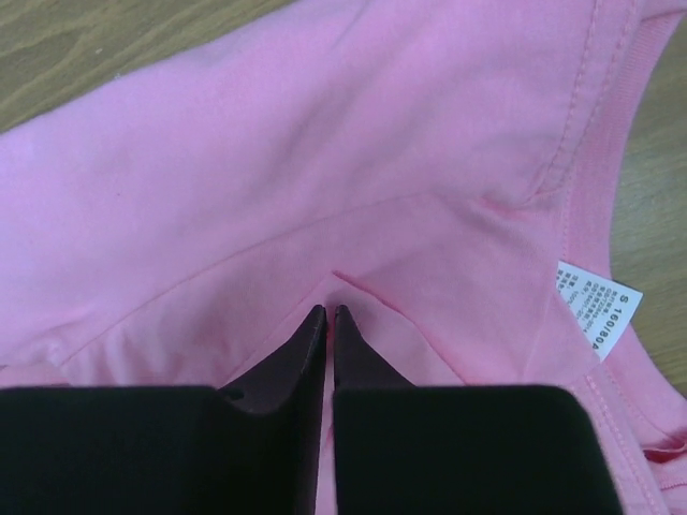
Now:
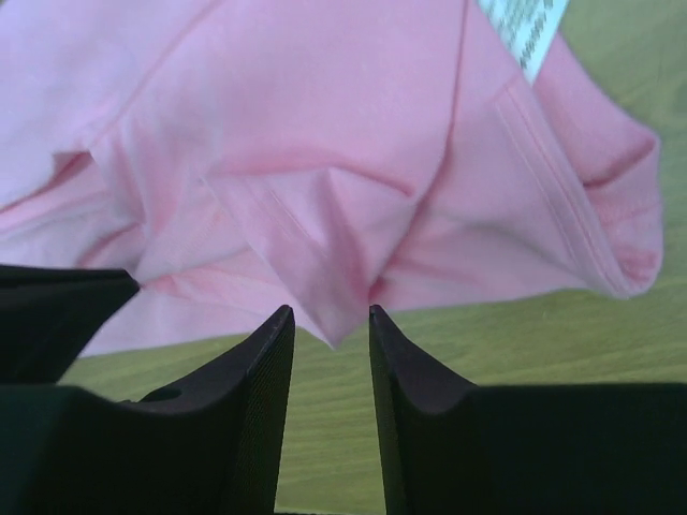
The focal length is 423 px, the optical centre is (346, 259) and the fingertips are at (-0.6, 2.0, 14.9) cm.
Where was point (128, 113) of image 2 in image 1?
[116, 328]
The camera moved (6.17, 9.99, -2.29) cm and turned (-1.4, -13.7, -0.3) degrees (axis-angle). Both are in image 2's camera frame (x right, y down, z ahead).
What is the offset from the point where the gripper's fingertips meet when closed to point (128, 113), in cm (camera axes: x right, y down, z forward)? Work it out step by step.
Same point in image 1: (116, 328)
Lens distortion: small
With the camera's turn undone = (116, 328) rotated by (1.4, 13.7, 0.3) degrees = (234, 311)
Disparity in y = 311 - 113 = 198 px
Pixels from centre = 311 - 259 = 52 px
Depth = (focal length * move down - pixels from centre * move ahead) / disparity = (423 * 9.99 - 52 * (-2.29)) / 198 = (4225.77 - (-119.08)) / 198 = 4344.85 / 198 = 21.9 cm
Right of the camera: about -11.4 cm
Down from the camera: about -7.7 cm
Offset = (right, down, depth) - fingertips = (-11.4, -7.7, 21.9) - (-0.6, 2.0, 14.9) = (-10.8, -9.7, 7.0) cm
Between the fingers? no
